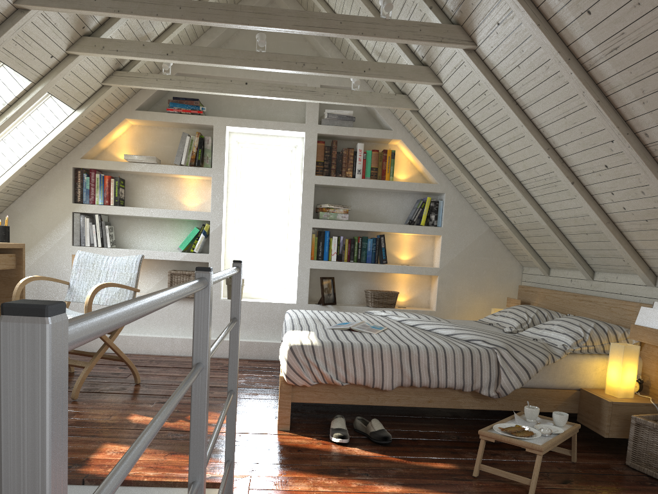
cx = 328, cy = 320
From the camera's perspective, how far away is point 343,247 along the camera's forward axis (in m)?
4.51

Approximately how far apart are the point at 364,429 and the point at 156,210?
2577 mm

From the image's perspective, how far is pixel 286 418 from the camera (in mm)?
2733

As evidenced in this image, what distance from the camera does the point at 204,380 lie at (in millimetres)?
1150

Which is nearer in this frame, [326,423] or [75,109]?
[326,423]

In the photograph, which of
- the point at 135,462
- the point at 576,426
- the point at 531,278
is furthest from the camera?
the point at 531,278

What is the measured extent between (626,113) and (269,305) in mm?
2904

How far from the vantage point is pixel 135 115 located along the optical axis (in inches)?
167

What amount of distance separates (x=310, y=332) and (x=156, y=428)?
2.18m

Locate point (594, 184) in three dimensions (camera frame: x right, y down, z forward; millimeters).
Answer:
(1291, -660, 2752)

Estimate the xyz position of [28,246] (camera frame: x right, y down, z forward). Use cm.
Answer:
(-228, -56, 430)

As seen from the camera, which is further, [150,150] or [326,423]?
[150,150]

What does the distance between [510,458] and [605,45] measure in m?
1.68

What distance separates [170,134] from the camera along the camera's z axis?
14.6 feet

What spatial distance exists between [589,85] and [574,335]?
4.14ft

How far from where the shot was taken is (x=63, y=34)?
2.96 m

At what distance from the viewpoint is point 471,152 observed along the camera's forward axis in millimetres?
3673

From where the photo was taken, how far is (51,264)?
432 cm

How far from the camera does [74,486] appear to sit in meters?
2.07

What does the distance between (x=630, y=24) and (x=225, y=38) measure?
3.30 meters

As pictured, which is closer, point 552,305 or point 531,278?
point 552,305

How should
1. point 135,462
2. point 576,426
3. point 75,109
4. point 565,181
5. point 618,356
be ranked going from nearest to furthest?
point 135,462 < point 576,426 < point 618,356 < point 565,181 < point 75,109

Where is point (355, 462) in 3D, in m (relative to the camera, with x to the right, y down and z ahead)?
(0.11, 0.60, 2.39)
